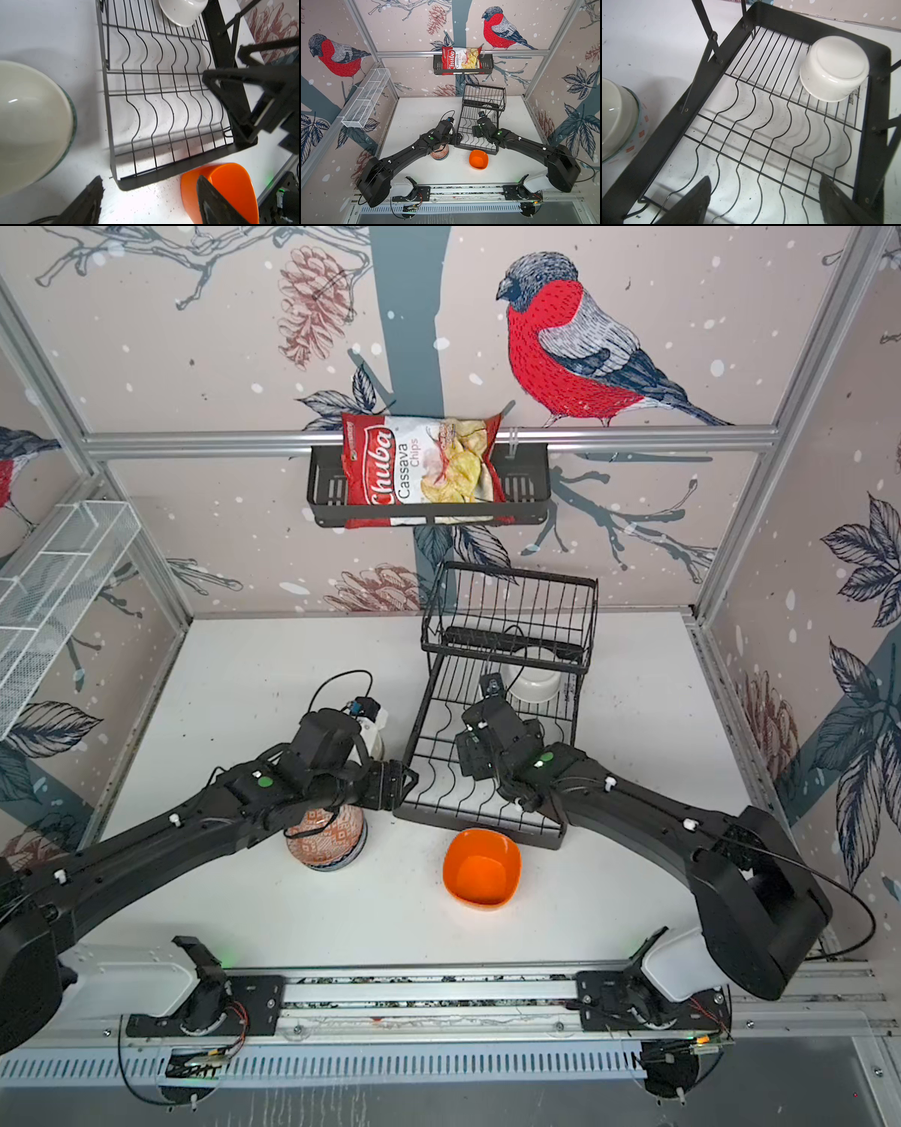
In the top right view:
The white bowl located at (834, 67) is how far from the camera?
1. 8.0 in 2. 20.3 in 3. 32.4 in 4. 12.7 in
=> 1
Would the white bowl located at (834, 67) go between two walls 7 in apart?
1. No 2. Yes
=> 2
